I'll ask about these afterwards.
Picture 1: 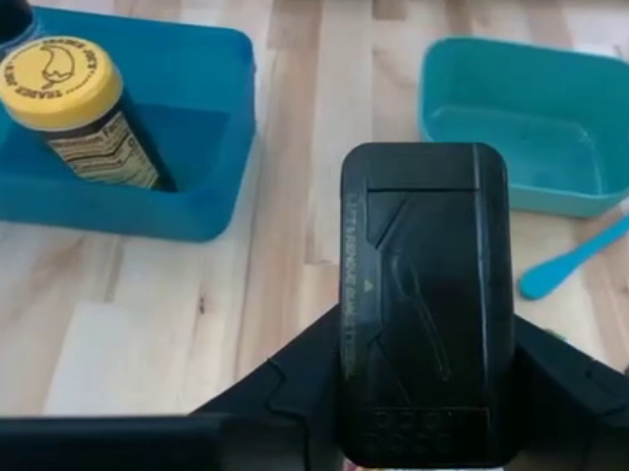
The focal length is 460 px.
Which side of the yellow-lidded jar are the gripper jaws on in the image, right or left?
right

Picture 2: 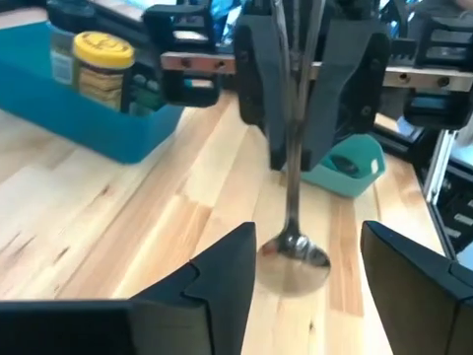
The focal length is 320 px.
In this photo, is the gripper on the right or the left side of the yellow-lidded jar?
right

